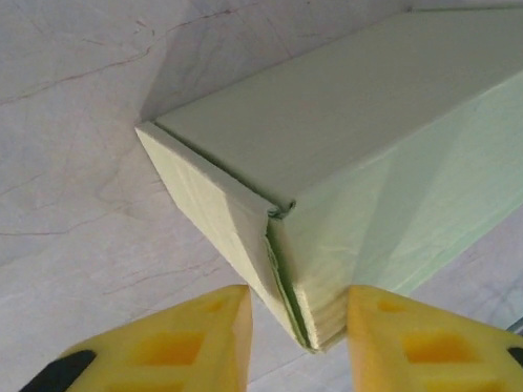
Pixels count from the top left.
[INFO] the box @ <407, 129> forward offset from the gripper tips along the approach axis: 0.02m
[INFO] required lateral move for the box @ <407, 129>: Right
